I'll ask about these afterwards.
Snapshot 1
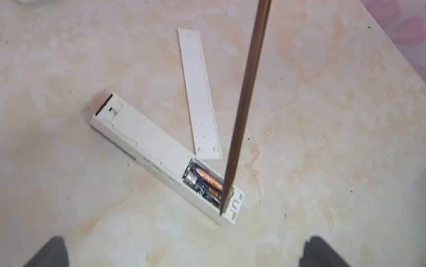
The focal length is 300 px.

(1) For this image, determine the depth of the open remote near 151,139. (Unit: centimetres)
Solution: 26.7
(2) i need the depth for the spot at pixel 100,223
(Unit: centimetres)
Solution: 24.8
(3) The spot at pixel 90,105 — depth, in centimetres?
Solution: 27.3
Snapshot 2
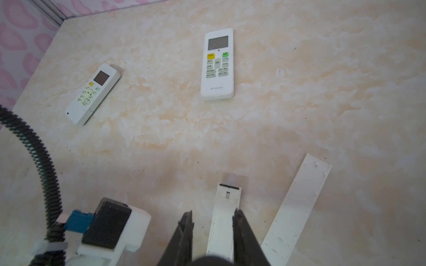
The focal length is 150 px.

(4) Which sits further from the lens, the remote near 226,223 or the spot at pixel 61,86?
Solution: spot at pixel 61,86
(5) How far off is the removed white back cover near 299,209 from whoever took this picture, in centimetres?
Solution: 18.1
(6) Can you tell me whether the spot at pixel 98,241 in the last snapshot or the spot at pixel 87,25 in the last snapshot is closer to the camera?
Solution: spot at pixel 98,241 in the last snapshot
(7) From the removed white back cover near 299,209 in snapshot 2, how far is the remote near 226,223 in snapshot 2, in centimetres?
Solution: 8.7
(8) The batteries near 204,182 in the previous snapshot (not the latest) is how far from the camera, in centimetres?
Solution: 27.9
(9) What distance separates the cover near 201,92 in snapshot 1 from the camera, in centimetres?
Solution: 33.6
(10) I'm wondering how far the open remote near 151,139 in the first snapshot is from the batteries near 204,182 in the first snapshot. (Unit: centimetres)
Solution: 5.9
